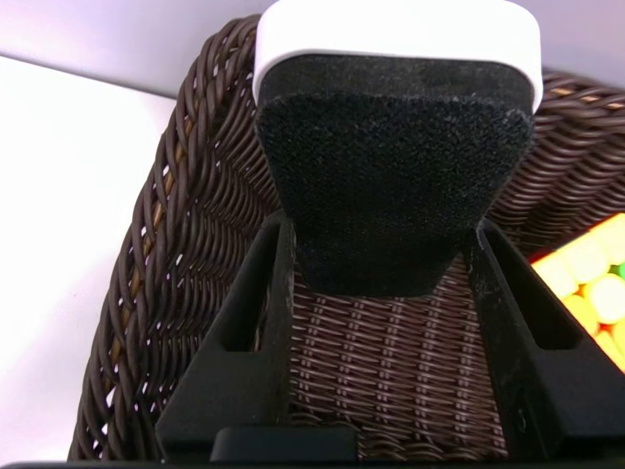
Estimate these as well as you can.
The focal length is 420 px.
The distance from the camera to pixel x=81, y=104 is 28.4 cm.
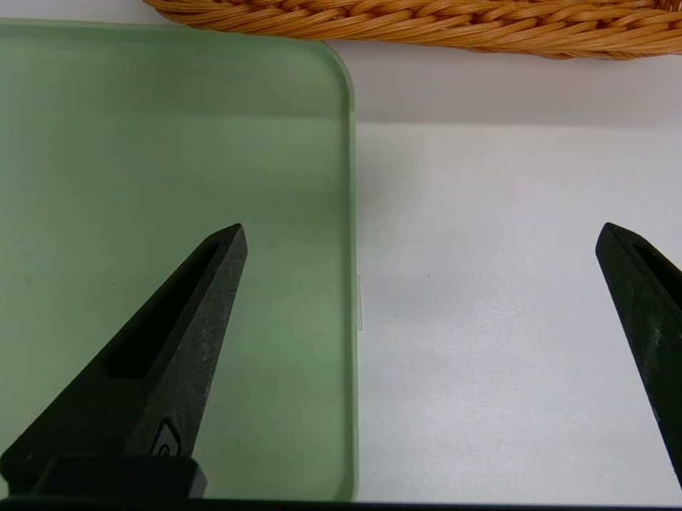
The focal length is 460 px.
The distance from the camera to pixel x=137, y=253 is 25.4 cm.
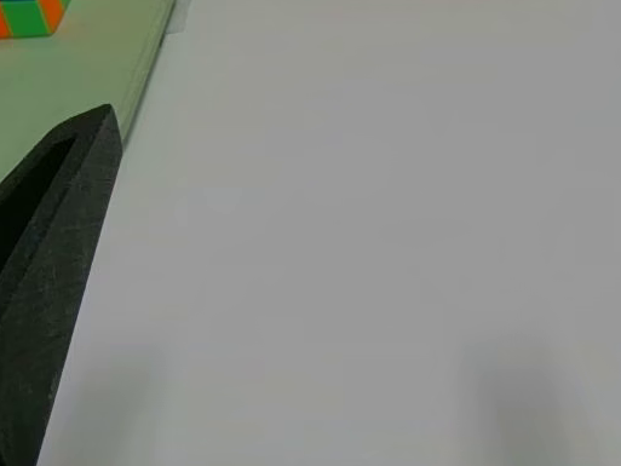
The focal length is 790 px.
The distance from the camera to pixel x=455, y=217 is 24.8 cm.
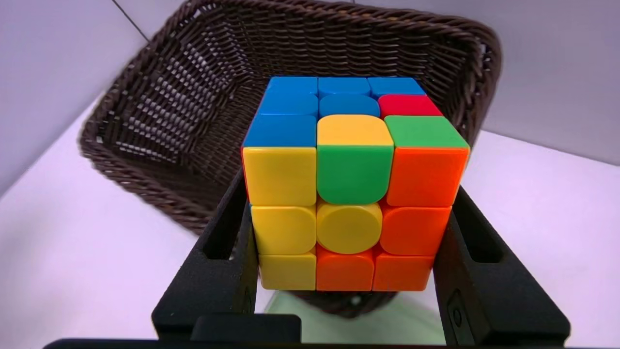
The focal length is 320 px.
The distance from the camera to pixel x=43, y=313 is 31.1 cm.
